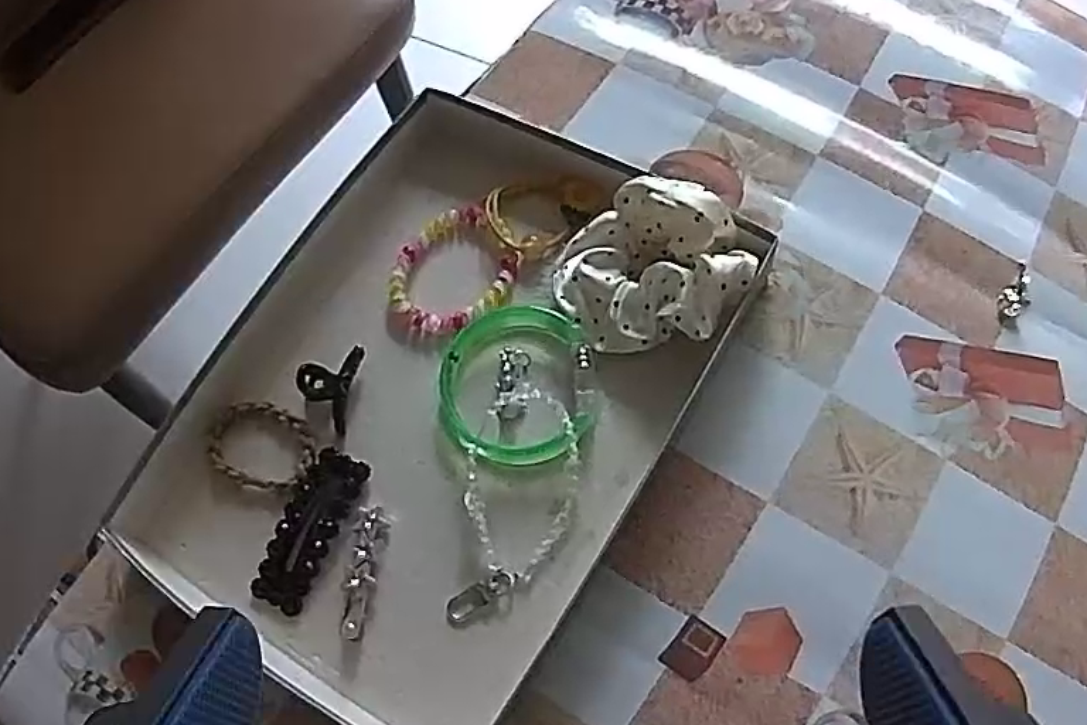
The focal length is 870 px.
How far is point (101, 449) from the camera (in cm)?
106.5
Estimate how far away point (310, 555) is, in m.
0.389
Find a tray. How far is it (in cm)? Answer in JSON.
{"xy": [419, 684], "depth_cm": 37.0}
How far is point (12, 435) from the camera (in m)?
1.081
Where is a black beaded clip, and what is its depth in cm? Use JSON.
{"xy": [316, 511], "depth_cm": 39.5}
